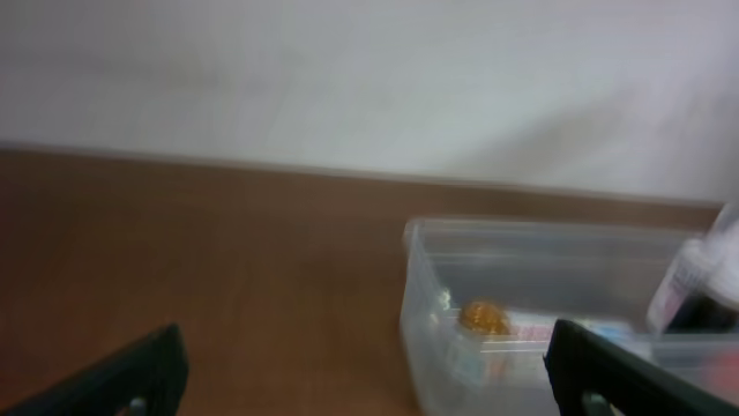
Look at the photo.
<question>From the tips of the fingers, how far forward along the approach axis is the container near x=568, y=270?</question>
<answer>23.3 centimeters.</answer>
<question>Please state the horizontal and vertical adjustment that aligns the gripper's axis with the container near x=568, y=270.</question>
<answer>Right: 19.5 centimeters, then down: 14.5 centimeters.</answer>
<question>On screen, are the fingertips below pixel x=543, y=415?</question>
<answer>No.</answer>
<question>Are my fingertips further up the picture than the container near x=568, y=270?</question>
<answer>No.</answer>
